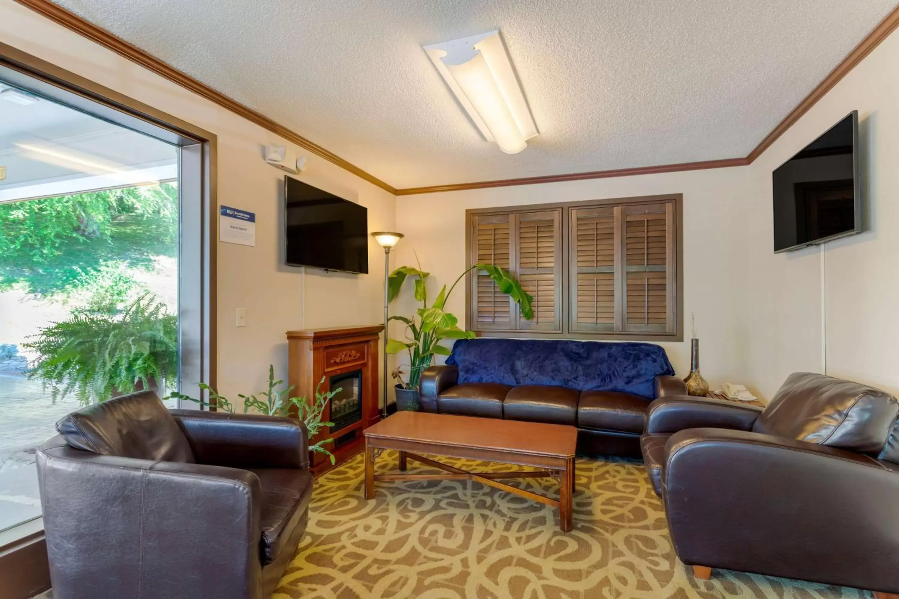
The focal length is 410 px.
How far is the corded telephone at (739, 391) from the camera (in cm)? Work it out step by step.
Opposite edges: (722, 391), (756, 396)
True size across the line of sight ≈ 26.9 cm
Apparent size = sqrt((756 - 722)^2 + (396 - 391)^2) = 34 px
Depth = focal length * true size / apparent size = 410 * 26.9 / 34 = 324.4 cm
